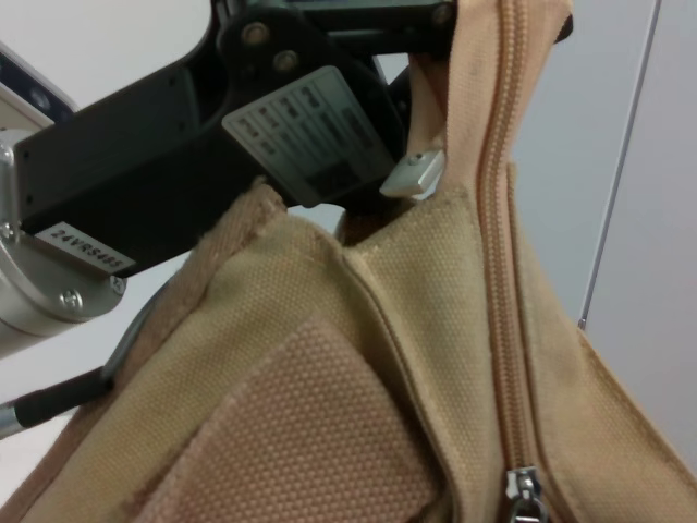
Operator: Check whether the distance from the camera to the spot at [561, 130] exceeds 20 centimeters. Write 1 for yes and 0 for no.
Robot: 1
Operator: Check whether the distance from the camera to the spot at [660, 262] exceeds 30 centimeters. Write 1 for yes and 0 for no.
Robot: 1
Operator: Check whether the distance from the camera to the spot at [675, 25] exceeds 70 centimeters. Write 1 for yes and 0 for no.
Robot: 0
